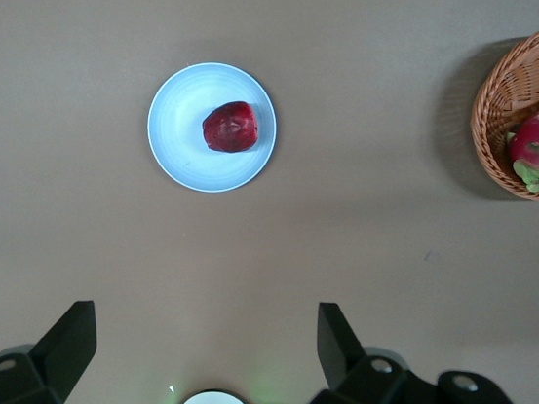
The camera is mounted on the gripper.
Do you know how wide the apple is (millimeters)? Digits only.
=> 80
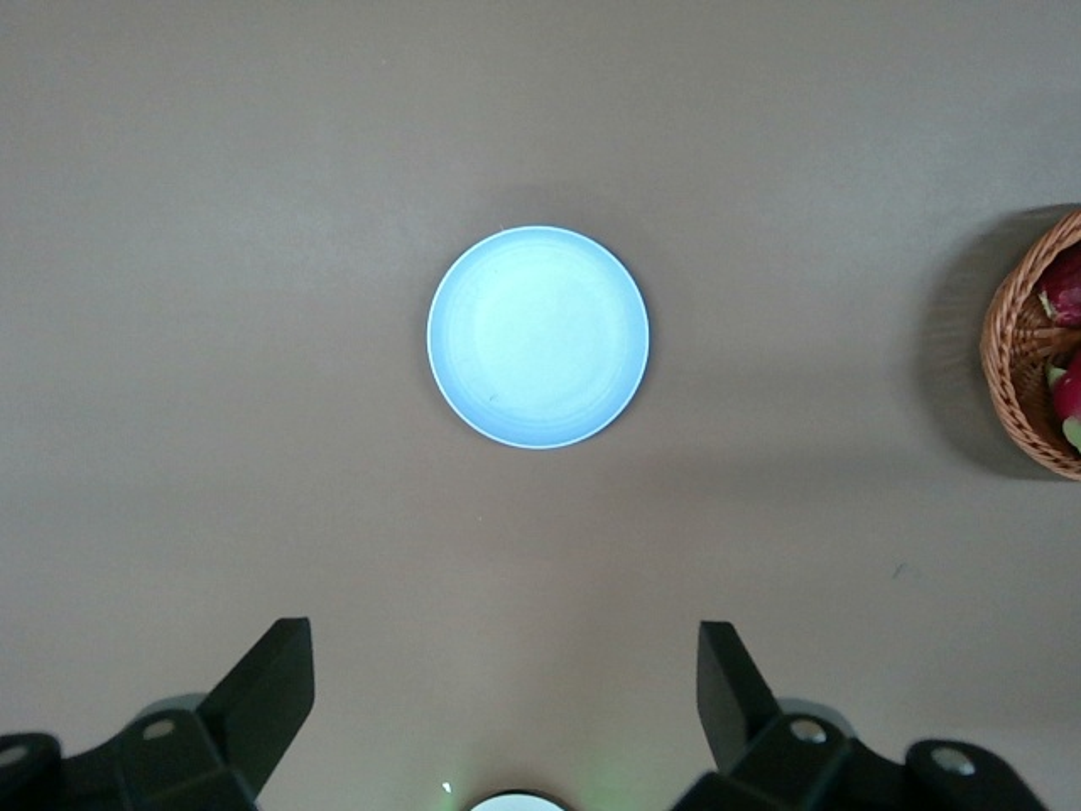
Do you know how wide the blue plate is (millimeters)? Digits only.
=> 201
